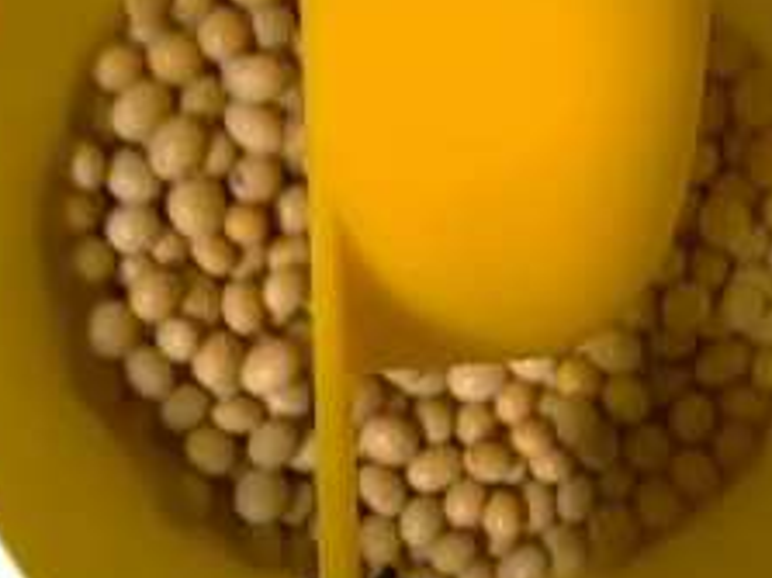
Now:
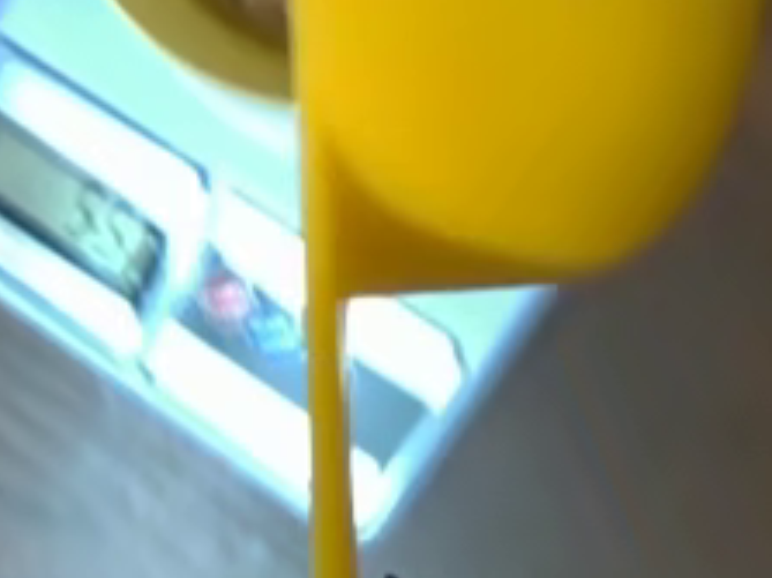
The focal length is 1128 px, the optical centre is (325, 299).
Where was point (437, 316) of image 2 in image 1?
out of view
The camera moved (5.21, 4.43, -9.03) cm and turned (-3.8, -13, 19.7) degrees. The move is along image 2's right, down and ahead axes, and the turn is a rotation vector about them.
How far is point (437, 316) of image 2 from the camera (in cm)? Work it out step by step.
In image 1: out of view, so can't triangulate
Estimated depth ≈ 26.4 cm
